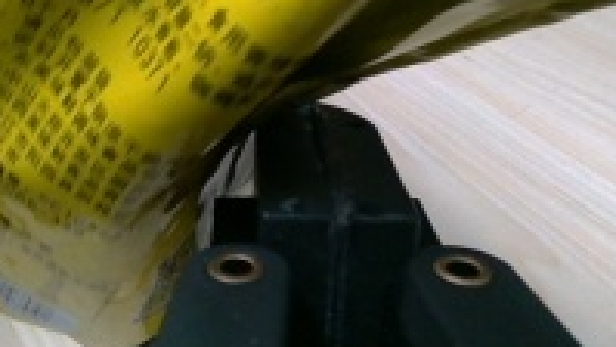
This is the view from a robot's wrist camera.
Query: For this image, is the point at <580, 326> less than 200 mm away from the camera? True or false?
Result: False.
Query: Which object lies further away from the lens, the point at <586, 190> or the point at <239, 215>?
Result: point at <586, 190>
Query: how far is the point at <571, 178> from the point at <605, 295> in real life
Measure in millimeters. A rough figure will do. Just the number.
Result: 64
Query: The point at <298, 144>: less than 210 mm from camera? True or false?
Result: True.
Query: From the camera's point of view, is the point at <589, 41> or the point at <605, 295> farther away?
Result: point at <589, 41>
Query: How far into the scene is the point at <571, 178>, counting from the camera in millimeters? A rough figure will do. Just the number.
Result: 308
